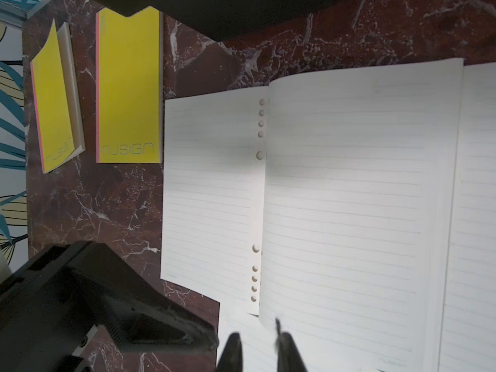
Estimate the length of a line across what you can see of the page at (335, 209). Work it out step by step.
Real size ≈ 14.8 cm
Opposite edges: (264, 204), (448, 219)
Size in the image = sqrt((448 - 264)^2 + (219 - 204)^2) = 185 px
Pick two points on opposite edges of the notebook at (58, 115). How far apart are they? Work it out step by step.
Real size ≈ 22.3 cm
Opposite edges: (49, 34), (64, 162)
Size in the image = sqrt((64 - 49)^2 + (162 - 34)^2) = 129 px
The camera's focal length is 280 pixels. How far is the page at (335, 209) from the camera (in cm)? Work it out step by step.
Distance = focal length * real size / size in the image = 280 * 14.8 / 185 = 22.4 cm
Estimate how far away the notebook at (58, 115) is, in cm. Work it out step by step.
Distance = focal length * real size / size in the image = 280 * 22.3 / 129 = 48.4 cm
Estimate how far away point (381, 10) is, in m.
0.215
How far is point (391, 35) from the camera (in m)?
0.212
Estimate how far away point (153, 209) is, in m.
0.369
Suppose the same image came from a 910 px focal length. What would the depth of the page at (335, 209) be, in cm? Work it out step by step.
Distance = focal length * real size / size in the image = 910 * 14.8 / 185 = 72.8 cm
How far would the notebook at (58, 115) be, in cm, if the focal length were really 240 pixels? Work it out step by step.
Distance = focal length * real size / size in the image = 240 * 22.3 / 129 = 41.5 cm
